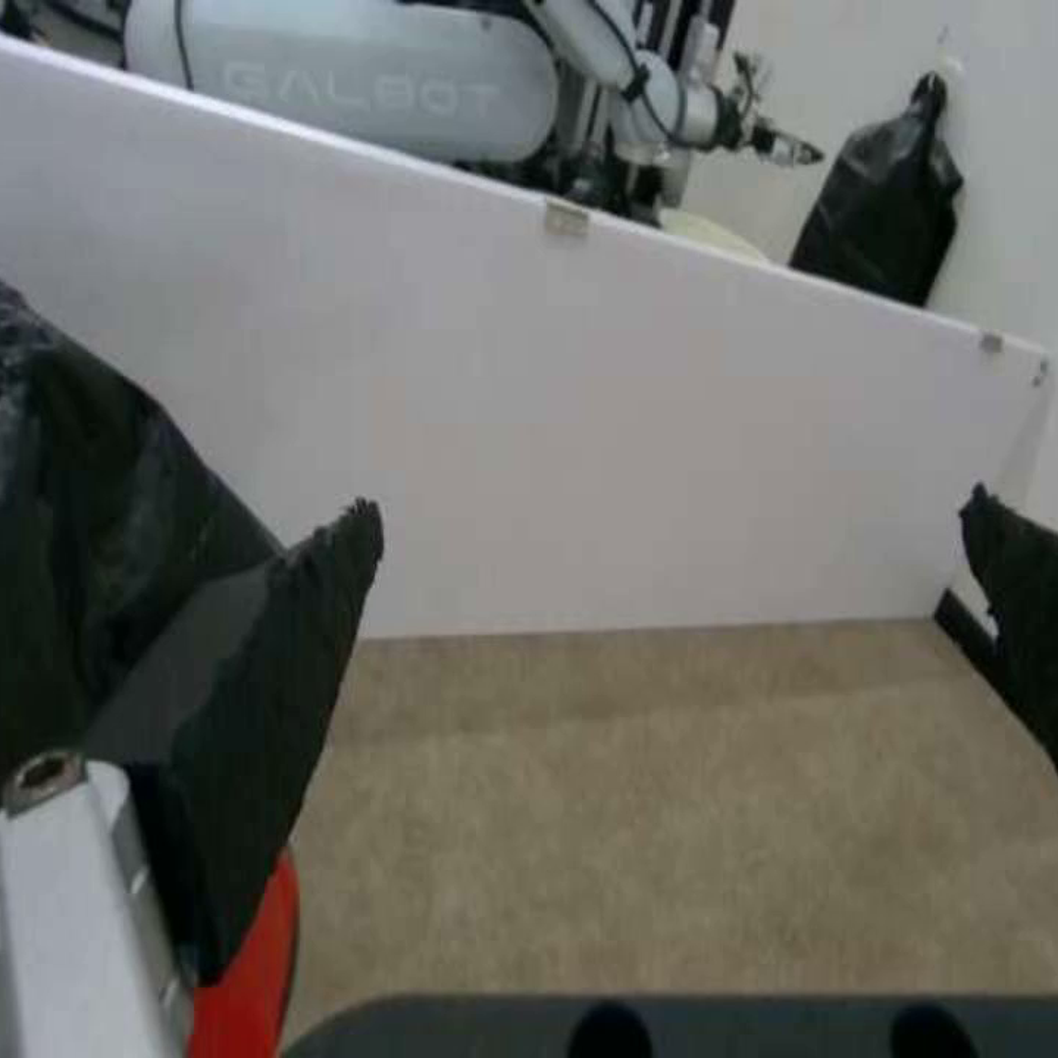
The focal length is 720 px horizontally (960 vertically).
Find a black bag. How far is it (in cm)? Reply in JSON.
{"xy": [879, 229], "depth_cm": 133.3}
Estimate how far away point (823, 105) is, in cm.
155.1
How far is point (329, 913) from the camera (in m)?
0.565
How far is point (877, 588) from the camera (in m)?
1.148
